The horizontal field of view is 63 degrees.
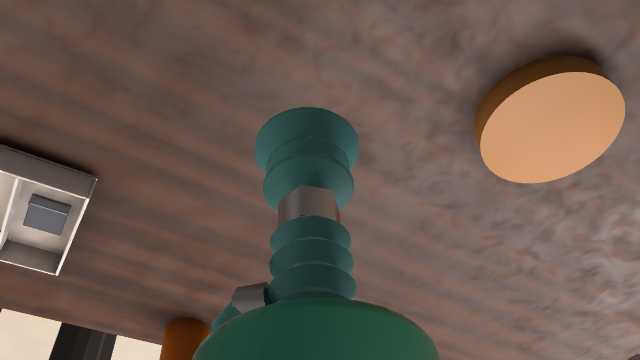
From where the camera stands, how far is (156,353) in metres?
2.236

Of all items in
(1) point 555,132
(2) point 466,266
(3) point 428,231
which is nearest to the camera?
(1) point 555,132

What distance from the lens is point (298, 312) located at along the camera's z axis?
2.74 inches

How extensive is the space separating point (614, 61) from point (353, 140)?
1.310 ft

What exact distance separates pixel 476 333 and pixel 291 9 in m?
0.531

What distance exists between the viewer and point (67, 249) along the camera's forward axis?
1.692 feet

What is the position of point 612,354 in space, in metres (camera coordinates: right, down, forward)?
(0.437, 0.261, 0.782)

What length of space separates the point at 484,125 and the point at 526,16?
91mm

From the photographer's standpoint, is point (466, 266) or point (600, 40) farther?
point (466, 266)

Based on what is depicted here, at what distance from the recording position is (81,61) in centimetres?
41.1

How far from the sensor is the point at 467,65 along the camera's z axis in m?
0.428

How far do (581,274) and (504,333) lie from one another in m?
0.146

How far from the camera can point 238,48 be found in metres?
0.409

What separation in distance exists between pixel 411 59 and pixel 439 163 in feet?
0.396

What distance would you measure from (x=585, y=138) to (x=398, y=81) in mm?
172

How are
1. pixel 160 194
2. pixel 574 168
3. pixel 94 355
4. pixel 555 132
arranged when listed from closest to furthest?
pixel 555 132, pixel 574 168, pixel 160 194, pixel 94 355

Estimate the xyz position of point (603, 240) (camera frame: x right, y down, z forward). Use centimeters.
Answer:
(32.1, 6.9, 59.4)

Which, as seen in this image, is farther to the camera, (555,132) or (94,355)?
(94,355)

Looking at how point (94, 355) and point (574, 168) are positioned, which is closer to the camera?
point (574, 168)

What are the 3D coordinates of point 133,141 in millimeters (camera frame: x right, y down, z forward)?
(-166, -34, 467)

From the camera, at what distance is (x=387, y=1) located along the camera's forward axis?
38.8 cm

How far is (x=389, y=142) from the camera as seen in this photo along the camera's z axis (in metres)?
0.481

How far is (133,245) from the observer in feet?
1.852
